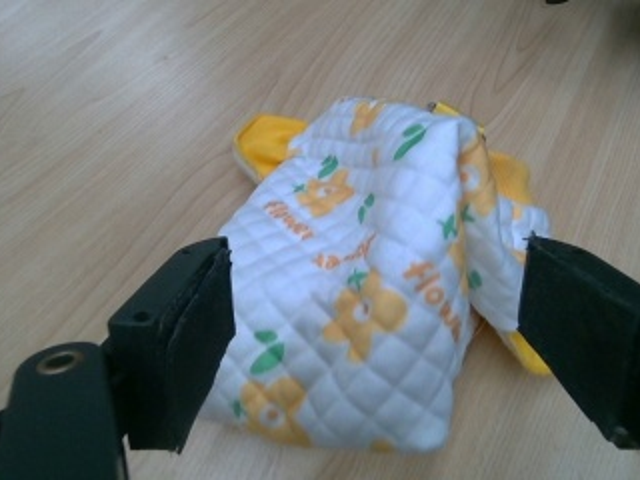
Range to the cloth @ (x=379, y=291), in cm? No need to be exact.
14 cm.
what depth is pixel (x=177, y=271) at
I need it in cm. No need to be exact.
8 cm.
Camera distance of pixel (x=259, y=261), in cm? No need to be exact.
17 cm.
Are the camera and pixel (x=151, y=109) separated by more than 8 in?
Yep.
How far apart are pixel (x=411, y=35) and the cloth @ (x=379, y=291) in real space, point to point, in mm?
245 mm.
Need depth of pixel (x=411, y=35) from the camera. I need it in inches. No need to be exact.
12 in.
